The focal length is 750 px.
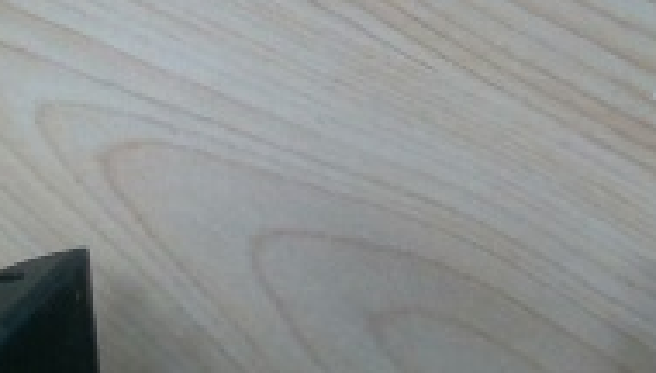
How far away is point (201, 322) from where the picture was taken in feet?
0.36

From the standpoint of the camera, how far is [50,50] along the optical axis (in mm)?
138

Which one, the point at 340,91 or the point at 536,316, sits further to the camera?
the point at 340,91

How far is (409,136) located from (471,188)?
0.55 inches

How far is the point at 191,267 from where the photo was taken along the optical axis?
0.11 meters

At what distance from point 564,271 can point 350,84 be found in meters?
0.05

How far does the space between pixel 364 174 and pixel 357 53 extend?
0.03 m

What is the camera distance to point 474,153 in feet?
0.41

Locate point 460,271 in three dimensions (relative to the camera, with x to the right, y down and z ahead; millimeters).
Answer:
(20, 13, 114)

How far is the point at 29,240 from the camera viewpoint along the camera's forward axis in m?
0.12

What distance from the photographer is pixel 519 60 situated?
0.447ft

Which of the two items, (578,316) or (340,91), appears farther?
(340,91)

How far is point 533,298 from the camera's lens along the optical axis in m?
0.11

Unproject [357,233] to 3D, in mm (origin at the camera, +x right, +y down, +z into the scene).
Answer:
(5, 7, 118)

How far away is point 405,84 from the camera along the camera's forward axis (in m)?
0.13

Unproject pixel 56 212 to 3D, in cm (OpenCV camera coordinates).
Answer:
(-4.4, 0.4, 12.0)

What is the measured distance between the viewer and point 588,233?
117 mm

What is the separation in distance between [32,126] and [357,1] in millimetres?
63

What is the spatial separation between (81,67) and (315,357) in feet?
0.23

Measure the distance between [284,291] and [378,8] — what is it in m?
0.06

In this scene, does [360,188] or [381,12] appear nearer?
[360,188]
